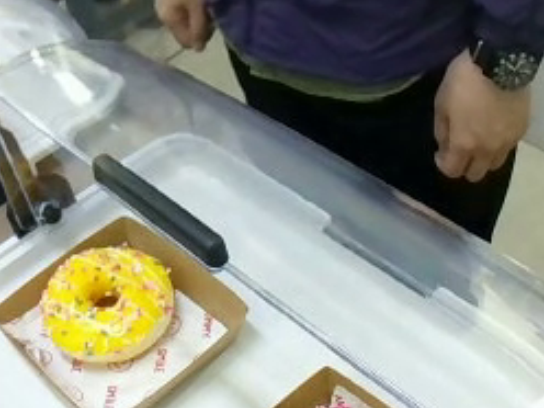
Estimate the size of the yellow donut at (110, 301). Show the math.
True span ≈ 9.3 cm
Edges: (42, 306), (174, 306)
Span in the image = 174 − 42 = 132 px
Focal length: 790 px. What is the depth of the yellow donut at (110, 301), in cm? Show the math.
Distance = focal length × true span / span in the image = 790 × 9.3 / 132 = 55.7 cm
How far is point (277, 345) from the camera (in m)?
0.539
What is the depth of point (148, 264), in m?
0.569
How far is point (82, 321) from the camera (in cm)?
53.5
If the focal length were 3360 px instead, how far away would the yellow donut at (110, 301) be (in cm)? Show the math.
Distance = focal length × true span / span in the image = 3360 × 9.3 / 132 = 236.7 cm
